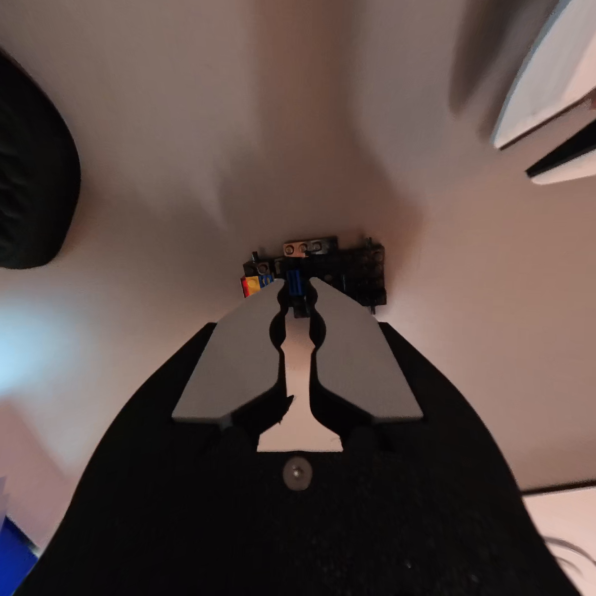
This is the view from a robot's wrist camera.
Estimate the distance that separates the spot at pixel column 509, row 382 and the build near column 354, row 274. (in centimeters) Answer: about 12.0 cm
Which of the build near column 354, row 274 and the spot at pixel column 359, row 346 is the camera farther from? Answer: the build near column 354, row 274
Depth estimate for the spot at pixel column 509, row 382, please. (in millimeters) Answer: about 156 mm
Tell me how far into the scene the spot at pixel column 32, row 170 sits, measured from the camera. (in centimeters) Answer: about 14.1 cm
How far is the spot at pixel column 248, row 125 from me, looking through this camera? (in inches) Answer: about 5.1 in
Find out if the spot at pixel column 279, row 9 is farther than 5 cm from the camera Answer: yep
